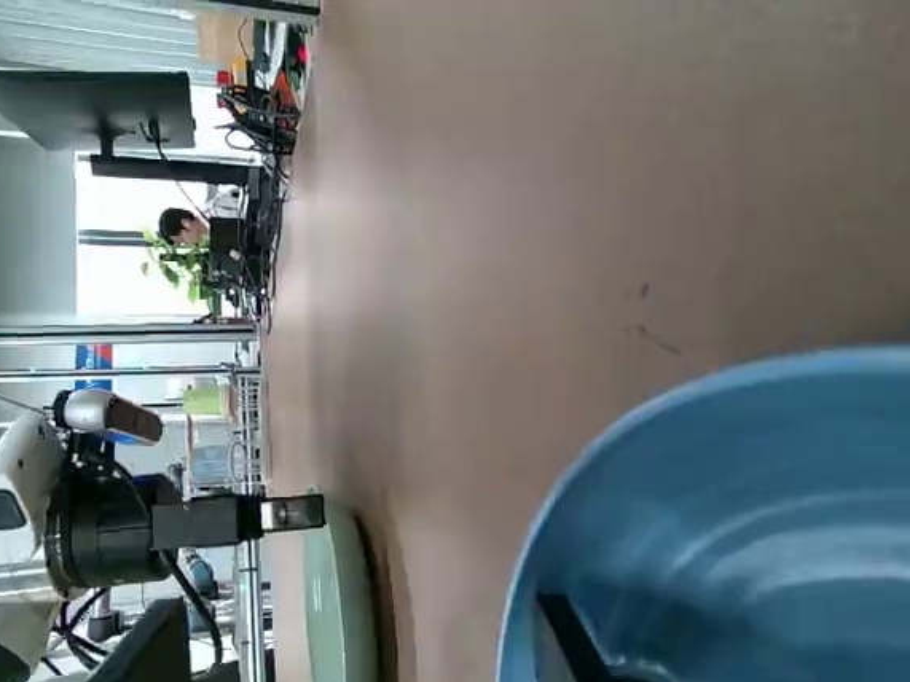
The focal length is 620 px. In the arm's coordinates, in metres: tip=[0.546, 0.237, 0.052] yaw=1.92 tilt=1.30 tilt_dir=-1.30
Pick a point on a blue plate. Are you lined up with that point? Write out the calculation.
Blue plate: at (724, 540)
Spot straight below the gripper: (572, 577)
Gap right in the picture ≈ 0.055 m
Gap up in the picture ≈ 0.027 m
Picture right, in the arm's axes = (cos(yaw), sin(yaw)) = (cos(1.92), sin(1.92)) = (-0.342, 0.940)
Picture up, in the arm's axes = (-sin(yaw), cos(yaw)) = (-0.940, -0.342)
Move = gap right · picture right + gap up · picture up = 0.055 · (-0.342, 0.940) + 0.027 · (-0.940, -0.342) = (-0.044, 0.042) m
Goal = tip + move = (0.546, 0.237) + (-0.044, 0.042) = (0.502, 0.279) m
Length of the move = √((-0.044)² + 0.042²) = 0.061 m
Lined up (within 0.02 m)? 0.061 ≥ 0.02, so no
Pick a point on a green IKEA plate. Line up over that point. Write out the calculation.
Green IKEA plate: at (338, 588)
Spot straight below the gripper: (572, 577)
Gap right in the picture ≈ -0.234 m
Gap up in the picture ≈ -0.083 m
Picture right, in the arm's axes = (cos(yaw), sin(yaw)) = (cos(1.92), sin(1.92)) = (-0.342, 0.940)
Picture up, in the arm's axes = (-sin(yaw), cos(yaw)) = (-0.940, -0.342)
Move = gap right · picture right + gap up · picture up = -0.234 · (-0.342, 0.940) + (-0.083) · (-0.940, -0.342) = (0.158, -0.192) m
Goal = tip + move = (0.546, 0.237) + (0.158, -0.192) = (0.704, 0.045) m
Length of the move = √(0.158² + (-0.192)²) = 0.249 m
Lined up before moving (within 0.02 m)? 0.249 ≥ 0.02, so no
